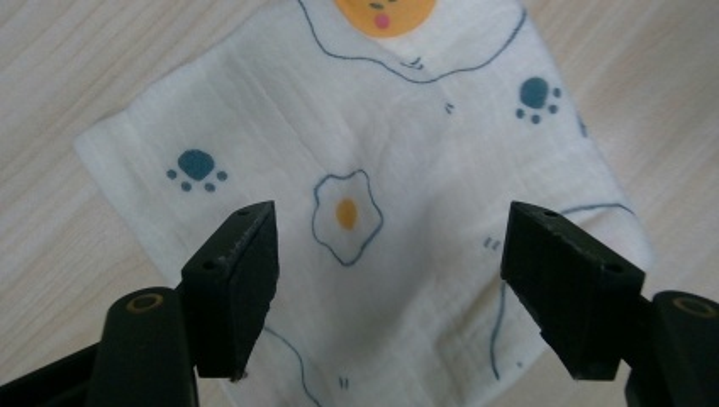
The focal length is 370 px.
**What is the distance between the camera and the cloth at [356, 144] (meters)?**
Roughly 0.135 meters from the viewpoint.

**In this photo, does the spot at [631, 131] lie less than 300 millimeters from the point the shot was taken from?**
Yep

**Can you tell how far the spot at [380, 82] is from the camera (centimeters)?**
Maybe 13.4 centimeters.

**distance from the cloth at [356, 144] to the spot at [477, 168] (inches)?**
Close to 1.8 inches.

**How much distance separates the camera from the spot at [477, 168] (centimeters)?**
About 13.8 centimeters from the camera.

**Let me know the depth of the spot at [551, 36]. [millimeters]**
Roughly 136 millimeters.

